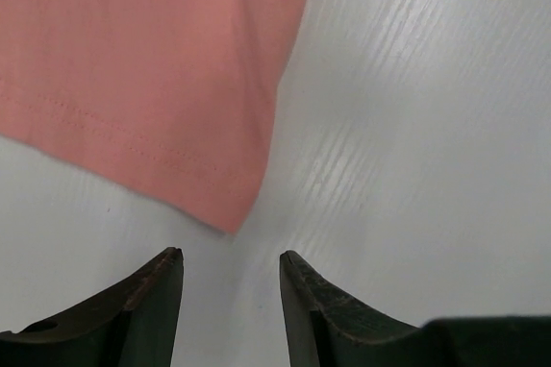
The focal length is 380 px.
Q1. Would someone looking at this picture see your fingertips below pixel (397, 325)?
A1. No.

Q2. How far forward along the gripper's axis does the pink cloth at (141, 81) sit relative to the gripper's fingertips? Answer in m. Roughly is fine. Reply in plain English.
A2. Along the tool axis, the pink cloth at (141, 81) sits beyond the tool tip by 0.07 metres.

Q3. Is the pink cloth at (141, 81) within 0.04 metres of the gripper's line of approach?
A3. no

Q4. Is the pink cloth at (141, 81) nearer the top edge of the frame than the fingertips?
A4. Yes.

